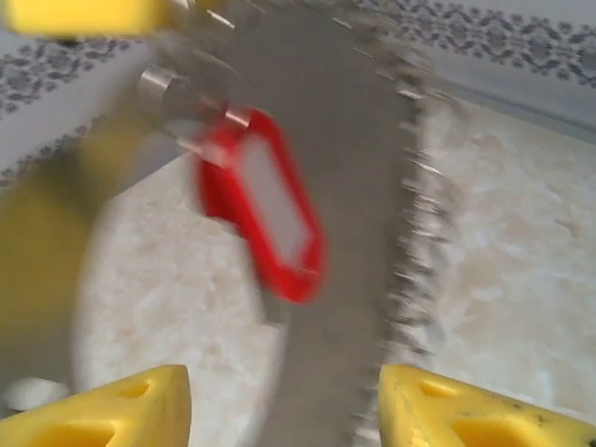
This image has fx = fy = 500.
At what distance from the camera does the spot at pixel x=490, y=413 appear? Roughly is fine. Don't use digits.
Seven centimetres
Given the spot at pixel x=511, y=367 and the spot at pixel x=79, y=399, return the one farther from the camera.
The spot at pixel x=511, y=367
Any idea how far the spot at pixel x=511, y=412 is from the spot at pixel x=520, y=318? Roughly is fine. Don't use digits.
Thirty-eight centimetres
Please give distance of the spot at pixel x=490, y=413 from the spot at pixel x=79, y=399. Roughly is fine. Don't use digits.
Six centimetres
